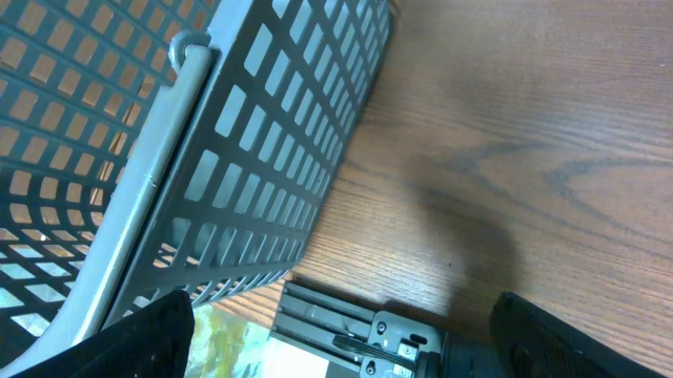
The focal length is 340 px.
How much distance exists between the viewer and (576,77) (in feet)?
1.154

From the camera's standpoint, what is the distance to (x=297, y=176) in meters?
0.274

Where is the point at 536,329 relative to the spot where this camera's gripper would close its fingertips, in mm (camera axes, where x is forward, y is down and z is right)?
(-22, -3, 44)

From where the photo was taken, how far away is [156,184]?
12.1cm

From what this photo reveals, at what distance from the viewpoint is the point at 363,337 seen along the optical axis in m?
0.333

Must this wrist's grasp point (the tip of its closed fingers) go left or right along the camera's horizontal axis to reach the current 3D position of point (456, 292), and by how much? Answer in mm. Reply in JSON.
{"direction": "right", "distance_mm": 118}

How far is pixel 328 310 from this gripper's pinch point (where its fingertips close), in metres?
0.275

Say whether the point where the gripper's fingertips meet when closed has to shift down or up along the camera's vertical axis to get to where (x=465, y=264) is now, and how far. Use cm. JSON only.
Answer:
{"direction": "down", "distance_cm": 4.1}

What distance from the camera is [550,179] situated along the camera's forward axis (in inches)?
13.27

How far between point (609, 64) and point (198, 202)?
0.413 m

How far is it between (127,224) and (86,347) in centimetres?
6.0

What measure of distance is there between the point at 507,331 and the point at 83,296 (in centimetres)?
13.2

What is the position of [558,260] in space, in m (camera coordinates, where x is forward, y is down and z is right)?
(0.319, 0.067, 0.207)

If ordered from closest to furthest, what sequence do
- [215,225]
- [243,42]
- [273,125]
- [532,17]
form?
[243,42]
[215,225]
[273,125]
[532,17]

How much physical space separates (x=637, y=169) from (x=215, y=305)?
465 millimetres

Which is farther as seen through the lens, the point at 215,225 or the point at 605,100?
the point at 605,100

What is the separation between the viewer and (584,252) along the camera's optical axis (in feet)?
1.031

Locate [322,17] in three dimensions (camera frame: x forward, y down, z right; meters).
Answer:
(0.215, -0.109, -0.011)

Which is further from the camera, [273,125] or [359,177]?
[359,177]

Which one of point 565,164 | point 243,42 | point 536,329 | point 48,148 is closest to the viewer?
point 536,329

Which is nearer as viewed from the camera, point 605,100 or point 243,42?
point 243,42

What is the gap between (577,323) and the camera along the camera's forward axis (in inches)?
11.94

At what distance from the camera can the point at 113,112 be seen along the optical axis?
1.110 feet

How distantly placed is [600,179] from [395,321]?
0.785 feet

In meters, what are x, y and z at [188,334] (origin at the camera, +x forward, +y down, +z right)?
(0.101, 0.043, -0.045)

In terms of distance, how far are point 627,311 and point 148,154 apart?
382mm

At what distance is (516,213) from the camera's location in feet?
1.112
